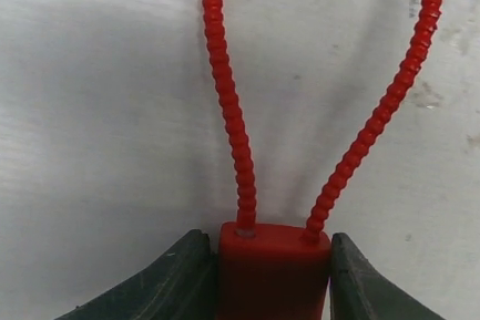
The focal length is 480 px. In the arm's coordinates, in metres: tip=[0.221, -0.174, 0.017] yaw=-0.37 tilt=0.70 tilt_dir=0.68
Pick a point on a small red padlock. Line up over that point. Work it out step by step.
Small red padlock: pixel (272, 287)
Where the gripper would land: (270, 241)
Error right in the image: about -0.005 m
Error up in the image: about -0.008 m
Image right, in the arm's axes = (cos(yaw), sin(yaw)) = (cos(-0.37), sin(-0.37)) = (0.932, -0.362)
Image up, in the arm's axes = (-sin(yaw), cos(yaw)) = (0.362, 0.932)
Move = error right * image right + error up * image up = -0.005 * (0.932, -0.362) + (-0.008) * (0.362, 0.932) = (-0.008, -0.006) m
Target = tip + move = (0.221, -0.174) + (-0.008, -0.006) = (0.213, -0.180) m
Length of the move = sqrt((-0.008)^2 + (-0.006)^2) = 0.010 m
Lined up already (within 0.02 m)? 0.010 < 0.02, so yes
